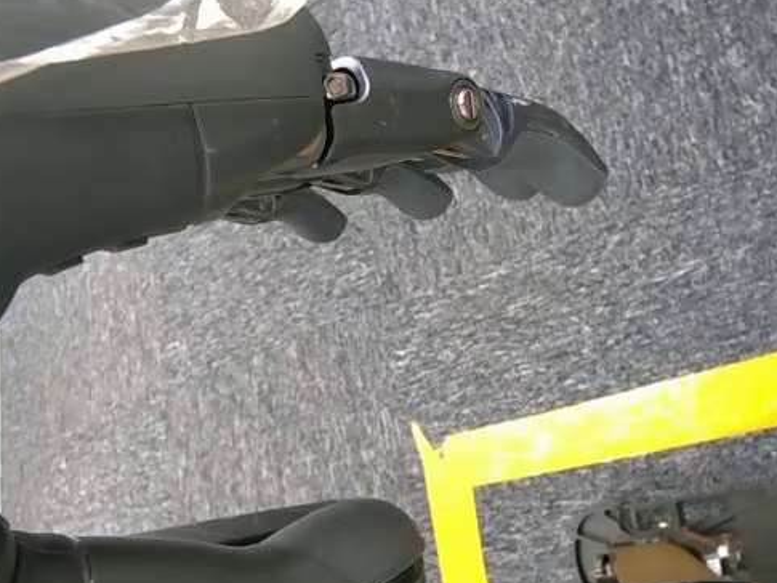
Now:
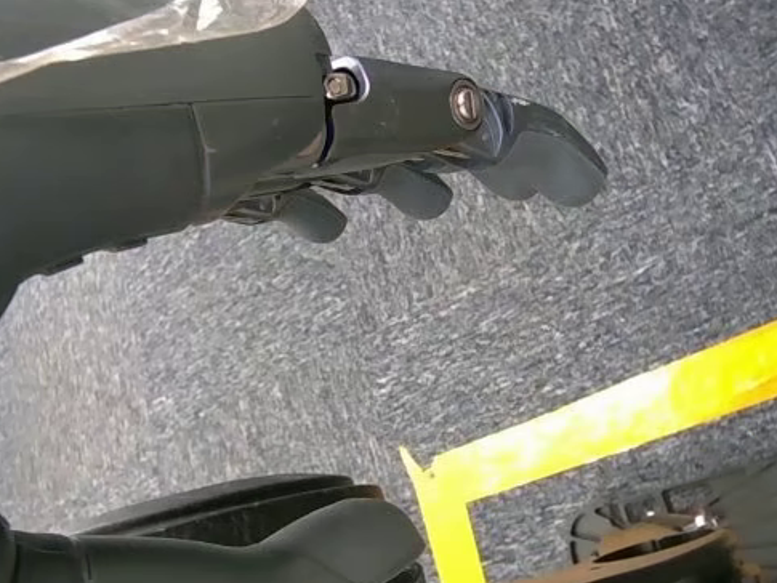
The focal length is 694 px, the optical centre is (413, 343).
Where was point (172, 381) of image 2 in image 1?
[187, 328]
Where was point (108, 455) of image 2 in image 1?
[117, 394]
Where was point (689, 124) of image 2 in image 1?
[752, 124]
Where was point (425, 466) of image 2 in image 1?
[435, 445]
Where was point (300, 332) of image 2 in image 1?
[321, 293]
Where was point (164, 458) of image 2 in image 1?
[173, 404]
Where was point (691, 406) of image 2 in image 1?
[716, 418]
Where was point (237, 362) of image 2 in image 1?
[255, 317]
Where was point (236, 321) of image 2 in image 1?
[257, 274]
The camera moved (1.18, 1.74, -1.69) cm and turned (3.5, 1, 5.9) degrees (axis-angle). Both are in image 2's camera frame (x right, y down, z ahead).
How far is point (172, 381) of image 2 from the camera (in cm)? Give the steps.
Same point in image 1: (187, 328)
Lens distortion: small
With the camera's turn undone = (187, 328) rotated by (-3.5, -1, -5.9) degrees = (175, 394)
Shift in y = 394 - 381 = 13 px
Pixels from centre = 394 - 343 = 51 px
Depth = (focal length * move down - pixels from centre * move ahead) / shift = (694 * 1.74 - 51 * (-1.69)) / 13 = (1207.56 - (-86.19)) / 13 = 1293.75 / 13 = 99.5 cm
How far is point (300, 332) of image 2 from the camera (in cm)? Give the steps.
Same point in image 1: (321, 293)
Lens distortion: small
With the camera's turn undone = (321, 293) rotated by (-3.5, -1, -5.9) degrees = (306, 346)
Shift in y = 346 - 332 = 14 px
Pixels from centre = 346 - 343 = 3 px
Depth = (focal length * move down - pixels from centre * move ahead) / shift = (694 * 1.74 - 3 * (-1.69)) / 14 = (1207.56 - (-5.07)) / 14 = 1212.63 / 14 = 86.6 cm
